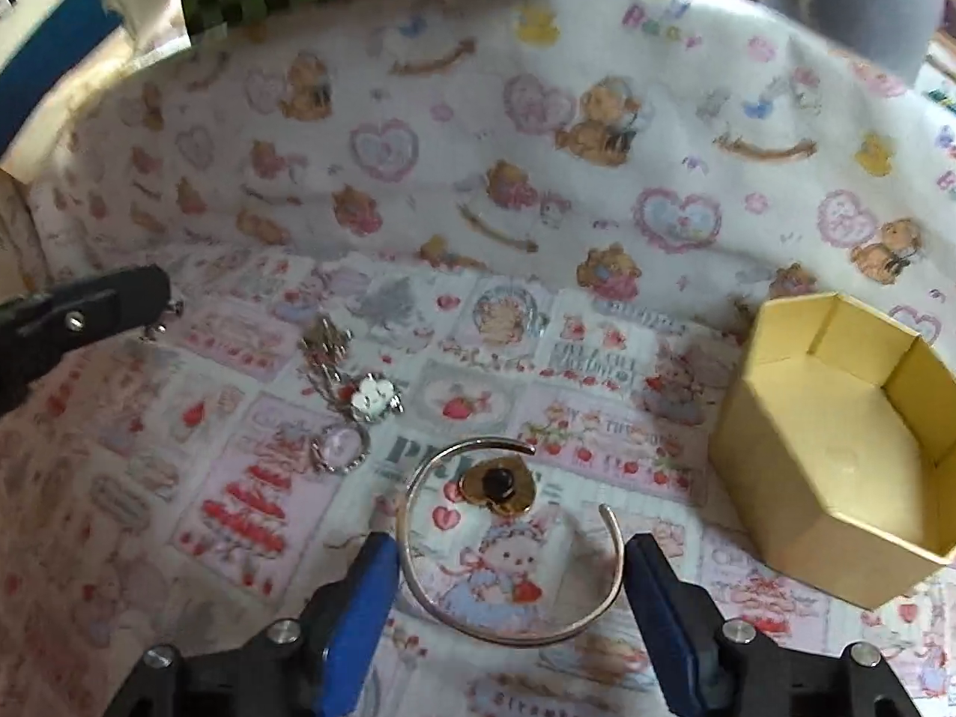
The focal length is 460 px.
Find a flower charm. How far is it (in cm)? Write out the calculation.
Location: (374, 395)
Endpoints: (365, 374), (379, 419)
Apparent size = √((379 − 365)² + (419 − 374)²) = 47 px
Physical size ≈ 1.7 cm
Depth = focal length × physical size / apparent size = 460 × 1.7 / 47 = 16.6 cm
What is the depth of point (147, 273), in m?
0.100
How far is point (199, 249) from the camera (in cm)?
23.9
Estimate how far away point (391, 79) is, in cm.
14.5
